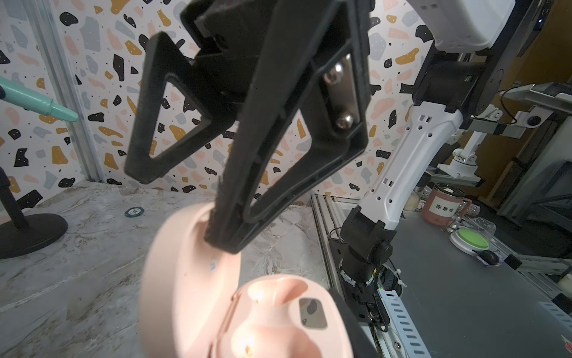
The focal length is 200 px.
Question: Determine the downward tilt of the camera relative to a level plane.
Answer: Around 26 deg.

